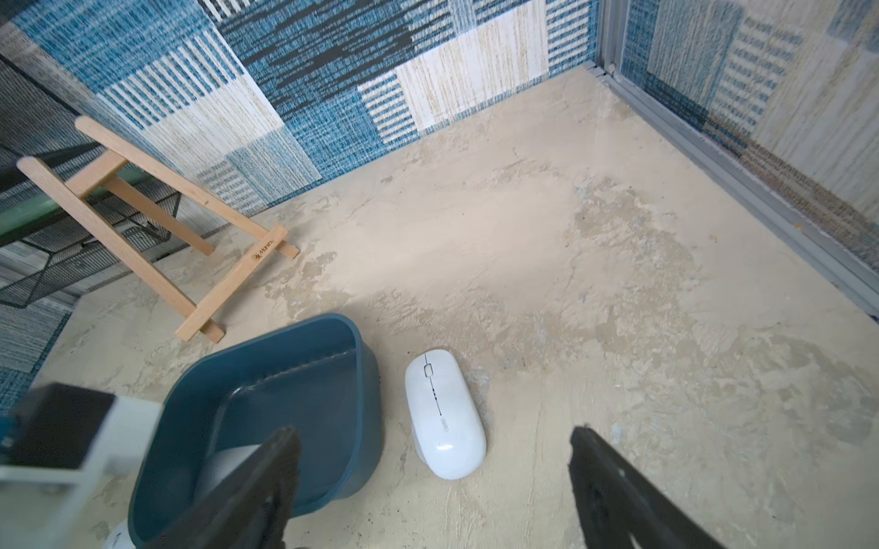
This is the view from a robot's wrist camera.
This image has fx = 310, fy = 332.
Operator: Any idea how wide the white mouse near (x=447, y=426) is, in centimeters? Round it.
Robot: 6cm
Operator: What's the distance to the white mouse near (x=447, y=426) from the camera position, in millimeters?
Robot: 269mm
